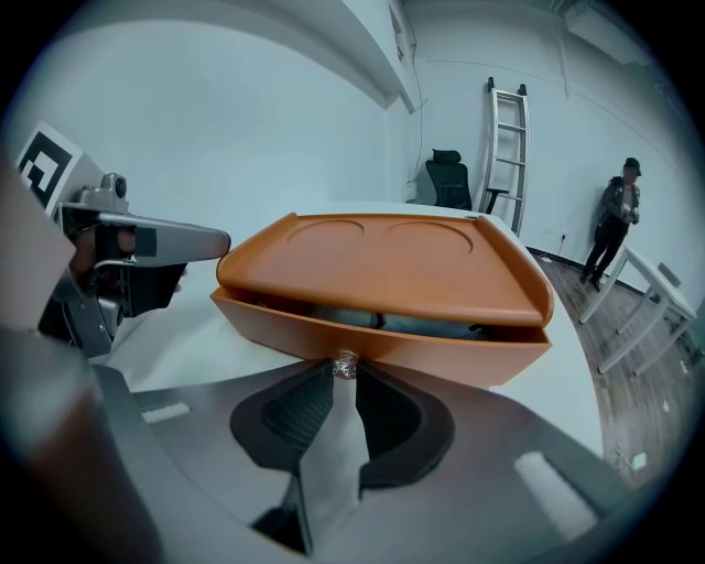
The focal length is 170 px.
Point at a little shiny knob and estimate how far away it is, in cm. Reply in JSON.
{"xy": [345, 364], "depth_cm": 10.4}
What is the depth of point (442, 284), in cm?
10.3
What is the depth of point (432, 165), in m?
1.461
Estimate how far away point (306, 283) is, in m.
0.109
